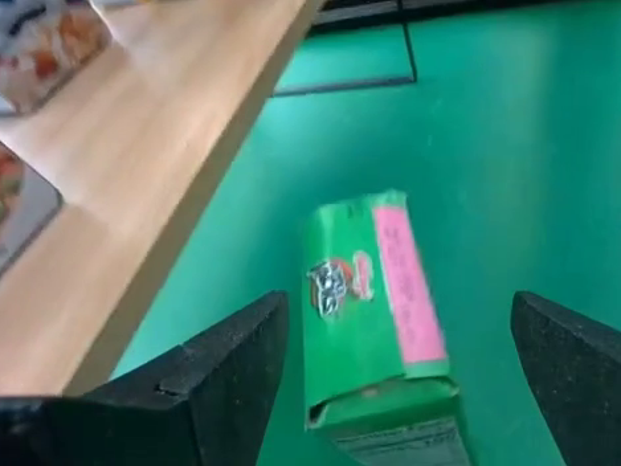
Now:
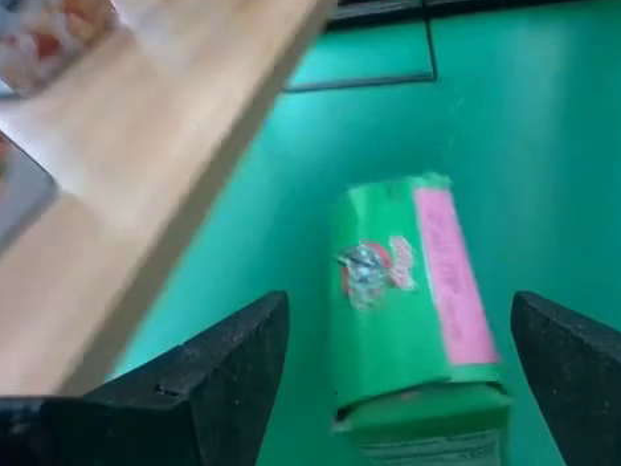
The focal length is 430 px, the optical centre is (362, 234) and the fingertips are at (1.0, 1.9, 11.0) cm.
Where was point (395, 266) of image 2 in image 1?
[356, 279]
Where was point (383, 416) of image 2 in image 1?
[349, 412]
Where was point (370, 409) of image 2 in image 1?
[337, 406]
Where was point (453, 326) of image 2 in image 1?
[408, 329]
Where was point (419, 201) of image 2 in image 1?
[377, 220]
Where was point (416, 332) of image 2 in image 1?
[375, 336]
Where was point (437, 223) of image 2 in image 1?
[394, 239]
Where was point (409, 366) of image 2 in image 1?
[370, 366]
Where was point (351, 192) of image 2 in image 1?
[319, 212]
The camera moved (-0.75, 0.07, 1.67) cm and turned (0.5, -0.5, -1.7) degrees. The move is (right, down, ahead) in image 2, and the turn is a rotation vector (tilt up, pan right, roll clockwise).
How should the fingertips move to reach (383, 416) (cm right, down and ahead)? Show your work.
Match in image 1: (349, 412)
Lens distortion: small
Without the rotation = (349, 412) rotated by (-0.5, 0.5, 1.7) degrees = (347, 416)
Parallax in x = 347 − 383 = -36 px
Pixels from centre = 347 − 362 = -15 px
Depth = (focal length × move right − pixels from centre × move ahead) / parallax = (430 × (-0.75) − (-15) × 1.67) / (-36) = (-322.5 − (-25.05)) / (-36) = -297.45 / (-36) = 8.3 cm
Right of the camera = (x − centre x) × depth / focal length = (383 − 362) × 8.3 / 430 = 0.4 cm
Down from the camera = (y − centre y) × depth / focal length = (416 − 234) × 8.3 / 430 = 3.5 cm
Offset = (right, down, depth) − fingertips = (0.4, 3.5, 8.3) − (1.0, 1.9, 11.0) = (-0.6, 1.6, -2.7) cm
Between the fingers? maybe
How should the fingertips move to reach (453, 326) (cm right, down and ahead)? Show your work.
Match in image 1: (408, 329)
Lens distortion: small
Without the rotation = (408, 329) rotated by (-0.5, 0.5, 1.7) degrees = (409, 334)
Parallax in x = 409 − 453 = -44 px
Pixels from centre = 409 − 362 = 47 px
Depth = (focal length × move right − pixels from centre × move ahead) / parallax = (430 × (-0.75) − 47 × 1.67) / (-44) = (-322.5 − 78.49) / (-44) = -400.99 / (-44) = 9.1 cm
Right of the camera = (x − centre x) × depth / focal length = (453 − 362) × 9.1 / 430 = 1.9 cm
Down from the camera = (y − centre y) × depth / focal length = (326 − 234) × 9.1 / 430 = 1.9 cm
Offset = (right, down, depth) − fingertips = (1.9, 1.9, 9.1) − (1.0, 1.9, 11.0) = (0.9, 0.0, -1.9) cm
Between the fingers? yes
